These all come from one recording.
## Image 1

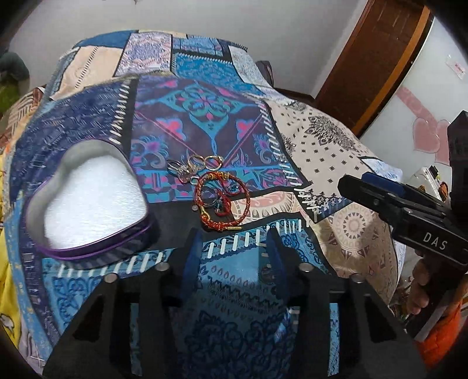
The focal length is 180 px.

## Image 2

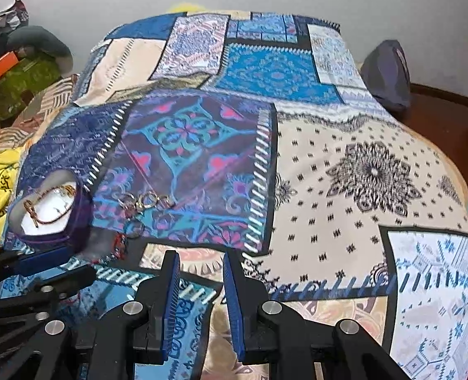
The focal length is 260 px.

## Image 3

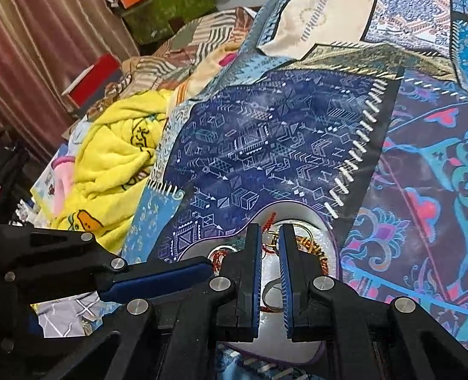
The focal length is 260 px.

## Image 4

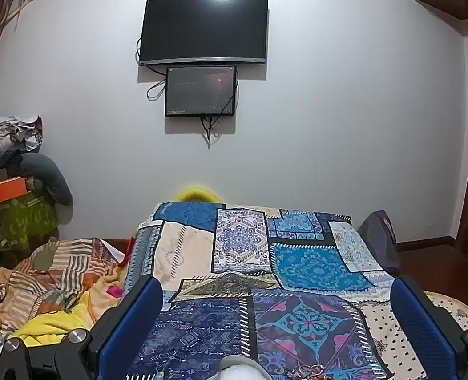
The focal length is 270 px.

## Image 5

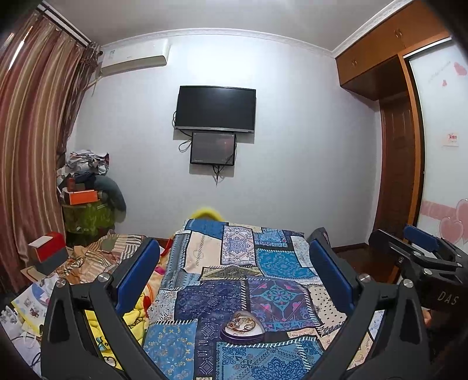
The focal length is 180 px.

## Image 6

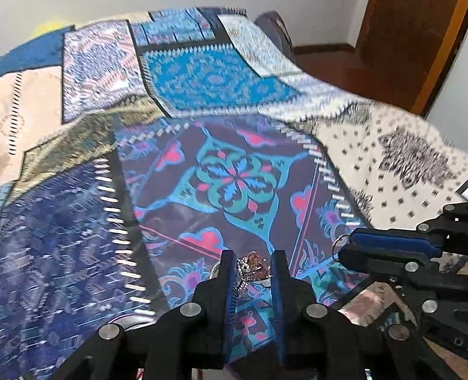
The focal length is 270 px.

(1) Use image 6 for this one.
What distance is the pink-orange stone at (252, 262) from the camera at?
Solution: 5.3 in
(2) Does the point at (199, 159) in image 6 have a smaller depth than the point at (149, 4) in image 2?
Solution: yes
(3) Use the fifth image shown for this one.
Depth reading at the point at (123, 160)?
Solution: 61.0 in
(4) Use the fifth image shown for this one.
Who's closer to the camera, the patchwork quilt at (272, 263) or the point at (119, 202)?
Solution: the patchwork quilt at (272, 263)
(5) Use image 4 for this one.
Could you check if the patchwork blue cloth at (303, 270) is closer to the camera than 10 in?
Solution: no
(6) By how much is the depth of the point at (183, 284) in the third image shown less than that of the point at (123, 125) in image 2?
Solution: 7.7 in
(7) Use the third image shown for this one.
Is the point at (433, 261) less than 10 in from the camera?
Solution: yes
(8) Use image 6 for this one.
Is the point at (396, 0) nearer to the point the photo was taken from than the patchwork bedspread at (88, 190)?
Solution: no
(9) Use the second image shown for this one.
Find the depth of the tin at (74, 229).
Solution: 8.0 in
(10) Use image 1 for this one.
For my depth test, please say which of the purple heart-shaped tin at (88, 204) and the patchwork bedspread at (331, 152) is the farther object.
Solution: the patchwork bedspread
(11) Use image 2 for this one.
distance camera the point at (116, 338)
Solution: 2.3 in
